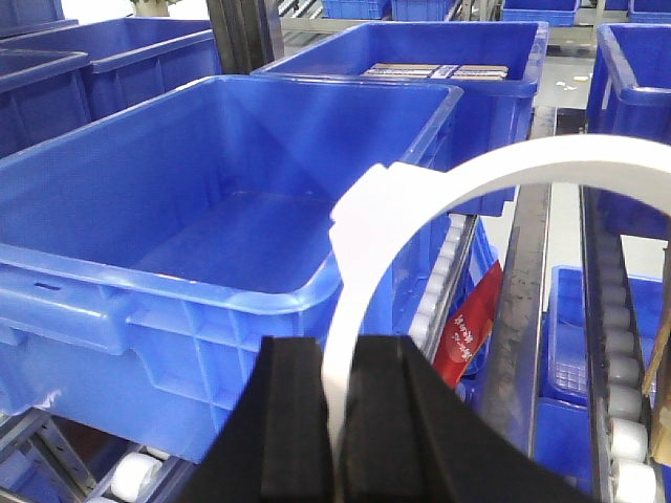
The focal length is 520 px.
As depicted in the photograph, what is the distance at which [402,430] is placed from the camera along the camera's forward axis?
0.280 feet

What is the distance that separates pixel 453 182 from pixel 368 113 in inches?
20.56

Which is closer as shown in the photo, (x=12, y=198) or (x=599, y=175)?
(x=599, y=175)

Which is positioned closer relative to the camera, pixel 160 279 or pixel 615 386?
pixel 160 279

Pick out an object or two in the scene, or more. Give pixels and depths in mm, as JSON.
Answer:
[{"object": "thicker collar", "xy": [384, 209], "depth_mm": 120}, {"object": "white PVC pipe", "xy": [525, 156], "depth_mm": 110}, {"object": "large empty blue bin", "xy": [190, 288], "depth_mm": 261}]

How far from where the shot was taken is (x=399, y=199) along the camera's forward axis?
0.12 metres

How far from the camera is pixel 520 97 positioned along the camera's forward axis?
0.58 meters

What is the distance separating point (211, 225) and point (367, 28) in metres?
0.58

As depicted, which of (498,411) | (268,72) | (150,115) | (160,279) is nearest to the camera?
(160,279)

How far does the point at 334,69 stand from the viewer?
91.7 cm

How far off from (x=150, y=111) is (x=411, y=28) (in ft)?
2.04

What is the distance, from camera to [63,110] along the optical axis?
73.5 centimetres

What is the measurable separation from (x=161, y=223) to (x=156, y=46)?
40.3cm

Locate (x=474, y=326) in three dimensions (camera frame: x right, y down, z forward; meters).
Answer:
(0.252, 0.163, 0.954)

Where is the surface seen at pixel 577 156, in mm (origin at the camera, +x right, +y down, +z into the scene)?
(50, -17, 110)

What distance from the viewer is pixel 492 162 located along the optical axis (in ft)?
0.37

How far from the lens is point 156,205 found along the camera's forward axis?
0.60 meters

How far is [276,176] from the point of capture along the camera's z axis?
70.8 centimetres
